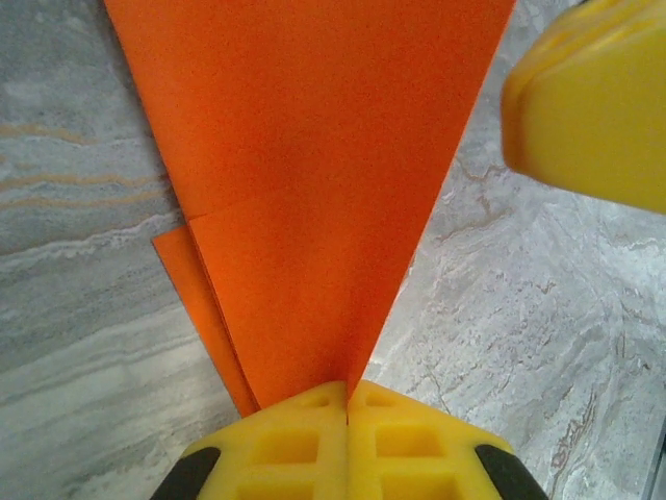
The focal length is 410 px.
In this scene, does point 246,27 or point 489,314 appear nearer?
point 246,27

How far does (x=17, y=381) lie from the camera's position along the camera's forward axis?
6.1 cm

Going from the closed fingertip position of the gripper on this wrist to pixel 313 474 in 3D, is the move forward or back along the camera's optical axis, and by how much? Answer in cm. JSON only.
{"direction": "back", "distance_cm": 3.6}

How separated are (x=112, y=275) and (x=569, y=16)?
98mm

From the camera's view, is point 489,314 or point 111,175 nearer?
point 111,175

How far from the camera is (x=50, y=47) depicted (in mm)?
67

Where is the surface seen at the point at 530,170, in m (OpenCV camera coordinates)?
(0.029, -0.012, 0.061)

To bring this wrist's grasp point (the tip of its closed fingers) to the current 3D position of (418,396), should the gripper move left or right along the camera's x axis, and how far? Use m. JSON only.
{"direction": "right", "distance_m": 0.022}

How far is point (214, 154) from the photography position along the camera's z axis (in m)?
0.082

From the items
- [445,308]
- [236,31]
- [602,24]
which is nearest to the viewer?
[602,24]

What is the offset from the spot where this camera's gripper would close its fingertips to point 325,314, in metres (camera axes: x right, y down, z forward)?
(-0.004, -0.021, 0.001)

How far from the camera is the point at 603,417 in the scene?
0.197 metres

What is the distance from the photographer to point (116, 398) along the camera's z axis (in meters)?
0.069

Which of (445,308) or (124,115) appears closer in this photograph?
(124,115)

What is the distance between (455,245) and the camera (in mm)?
131

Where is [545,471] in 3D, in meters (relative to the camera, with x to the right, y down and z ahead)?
(0.082, 0.087, 0.159)

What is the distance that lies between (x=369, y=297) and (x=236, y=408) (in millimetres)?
39

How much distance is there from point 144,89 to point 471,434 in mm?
83

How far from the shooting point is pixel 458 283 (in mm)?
131

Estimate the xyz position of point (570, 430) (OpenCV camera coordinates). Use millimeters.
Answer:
(100, 78, 174)

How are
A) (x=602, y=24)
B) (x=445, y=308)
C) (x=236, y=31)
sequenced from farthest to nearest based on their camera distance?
(x=445, y=308) → (x=236, y=31) → (x=602, y=24)

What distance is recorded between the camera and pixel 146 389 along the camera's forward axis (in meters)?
0.072

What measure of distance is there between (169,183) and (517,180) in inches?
5.21

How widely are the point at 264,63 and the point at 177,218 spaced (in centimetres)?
3.8

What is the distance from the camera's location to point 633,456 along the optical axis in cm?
21.8

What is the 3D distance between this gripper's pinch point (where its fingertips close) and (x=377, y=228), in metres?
0.042

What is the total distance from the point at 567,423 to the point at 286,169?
16.5cm
